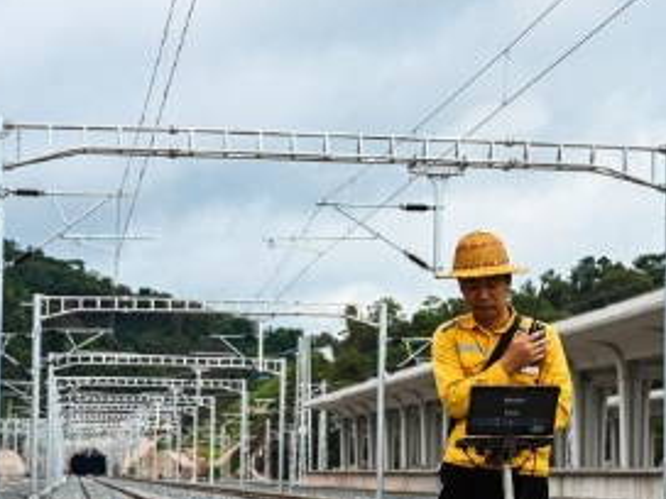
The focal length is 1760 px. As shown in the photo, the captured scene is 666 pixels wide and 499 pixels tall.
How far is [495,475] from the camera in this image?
6.90 metres

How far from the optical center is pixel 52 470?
7716 centimetres

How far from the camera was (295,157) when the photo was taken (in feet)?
86.4

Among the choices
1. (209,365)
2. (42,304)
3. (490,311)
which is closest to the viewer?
(490,311)

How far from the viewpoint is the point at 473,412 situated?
6.42m

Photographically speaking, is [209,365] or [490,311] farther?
[209,365]

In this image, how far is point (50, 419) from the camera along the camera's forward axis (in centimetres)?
6736

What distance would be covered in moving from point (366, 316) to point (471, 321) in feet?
138

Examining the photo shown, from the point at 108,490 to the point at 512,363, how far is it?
62.7 m

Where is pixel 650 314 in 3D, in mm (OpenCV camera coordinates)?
(8167, 1676, 45369)

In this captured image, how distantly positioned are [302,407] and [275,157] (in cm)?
5092

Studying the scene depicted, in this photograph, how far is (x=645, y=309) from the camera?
44.6 m

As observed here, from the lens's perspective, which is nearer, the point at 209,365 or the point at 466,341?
the point at 466,341

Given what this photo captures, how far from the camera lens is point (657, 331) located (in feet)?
161

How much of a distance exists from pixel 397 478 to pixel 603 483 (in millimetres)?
22405

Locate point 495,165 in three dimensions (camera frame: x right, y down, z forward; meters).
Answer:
(2.47, -1.28, 26.75)

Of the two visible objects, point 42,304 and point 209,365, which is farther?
point 209,365

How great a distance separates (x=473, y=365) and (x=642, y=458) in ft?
172

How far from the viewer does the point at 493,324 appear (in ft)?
22.8

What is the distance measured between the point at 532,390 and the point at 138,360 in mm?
58676

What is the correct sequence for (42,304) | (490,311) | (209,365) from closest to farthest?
1. (490,311)
2. (42,304)
3. (209,365)

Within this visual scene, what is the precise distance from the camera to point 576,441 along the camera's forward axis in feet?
221

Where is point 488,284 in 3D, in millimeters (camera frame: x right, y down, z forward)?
(607, 139, 6873)
